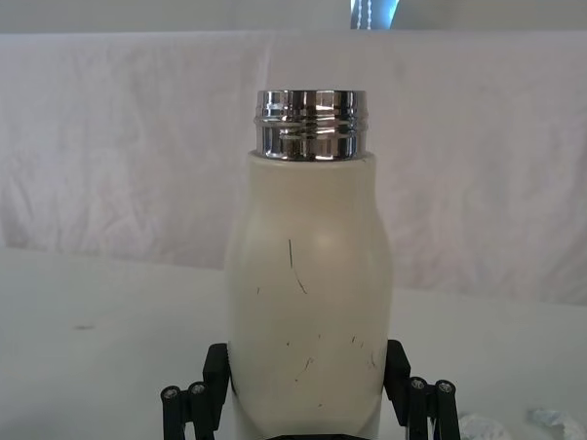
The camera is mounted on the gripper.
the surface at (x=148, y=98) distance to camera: 54 cm.
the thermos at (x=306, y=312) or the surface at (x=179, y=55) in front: The thermos at (x=306, y=312).
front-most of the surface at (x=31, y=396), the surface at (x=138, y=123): The surface at (x=31, y=396).
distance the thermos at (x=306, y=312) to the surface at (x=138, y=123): 51 cm.
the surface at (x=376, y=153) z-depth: 51 cm.
